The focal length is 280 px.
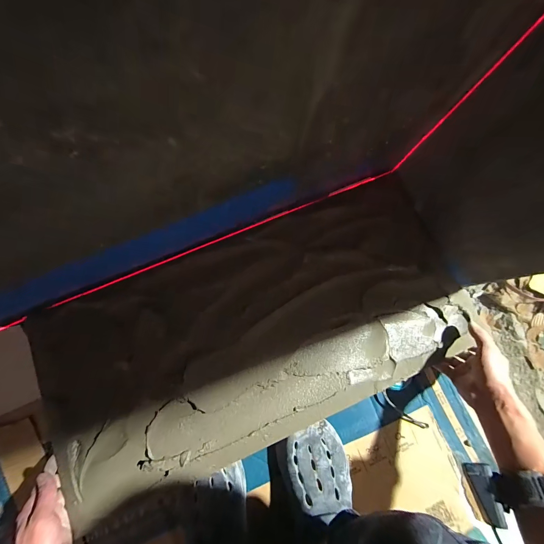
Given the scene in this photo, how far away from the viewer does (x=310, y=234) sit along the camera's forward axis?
57.5 cm

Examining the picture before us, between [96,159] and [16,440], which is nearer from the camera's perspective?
[96,159]

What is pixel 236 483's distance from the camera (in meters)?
0.472

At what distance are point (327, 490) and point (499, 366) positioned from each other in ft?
1.121

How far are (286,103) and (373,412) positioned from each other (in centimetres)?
55.1

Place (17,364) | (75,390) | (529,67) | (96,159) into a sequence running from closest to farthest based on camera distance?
1. (96,159)
2. (529,67)
3. (75,390)
4. (17,364)

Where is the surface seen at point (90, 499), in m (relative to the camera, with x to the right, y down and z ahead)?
(-0.295, 0.372, 0.445)

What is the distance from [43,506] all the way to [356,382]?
50.4 cm

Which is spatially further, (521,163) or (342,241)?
(342,241)

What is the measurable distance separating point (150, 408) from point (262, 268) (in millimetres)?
318

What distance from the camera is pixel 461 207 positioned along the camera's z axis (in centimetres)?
48.9

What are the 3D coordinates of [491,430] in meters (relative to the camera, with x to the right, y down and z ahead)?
(0.322, 0.233, 0.404)

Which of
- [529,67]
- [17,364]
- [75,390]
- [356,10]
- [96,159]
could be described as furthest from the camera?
[17,364]

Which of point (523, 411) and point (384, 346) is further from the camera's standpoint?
point (384, 346)

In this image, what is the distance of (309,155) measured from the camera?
0.416m

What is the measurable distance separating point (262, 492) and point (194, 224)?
0.521m

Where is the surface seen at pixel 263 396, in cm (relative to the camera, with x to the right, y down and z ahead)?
(-1.4, 22.0, 48.5)

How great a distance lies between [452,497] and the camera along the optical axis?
0.537 m

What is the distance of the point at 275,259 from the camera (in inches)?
22.01

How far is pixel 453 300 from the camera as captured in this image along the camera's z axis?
0.530m

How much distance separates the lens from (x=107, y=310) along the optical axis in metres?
0.518

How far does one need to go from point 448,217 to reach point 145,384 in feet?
2.049

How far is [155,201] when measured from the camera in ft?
1.167
